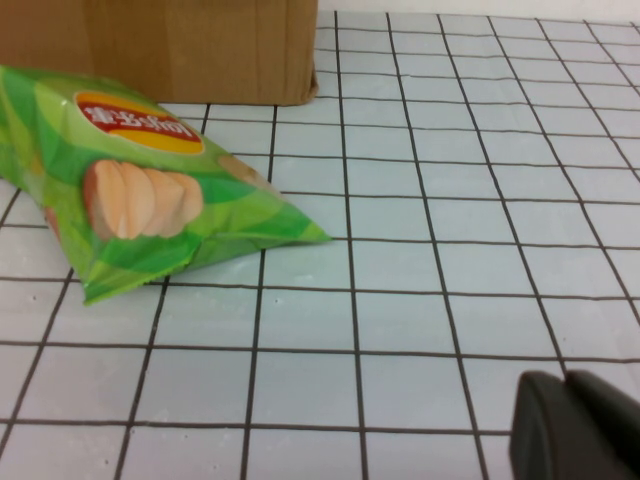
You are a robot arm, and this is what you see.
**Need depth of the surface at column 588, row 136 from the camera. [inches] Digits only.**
16.8

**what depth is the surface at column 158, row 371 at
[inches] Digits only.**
10.5

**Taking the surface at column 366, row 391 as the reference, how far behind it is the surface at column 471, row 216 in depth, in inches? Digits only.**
3.5

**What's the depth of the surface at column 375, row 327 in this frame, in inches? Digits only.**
11.5

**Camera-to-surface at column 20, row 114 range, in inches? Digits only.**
11.1

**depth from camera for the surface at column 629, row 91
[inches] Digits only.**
18.8

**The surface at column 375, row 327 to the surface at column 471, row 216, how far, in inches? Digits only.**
4.2

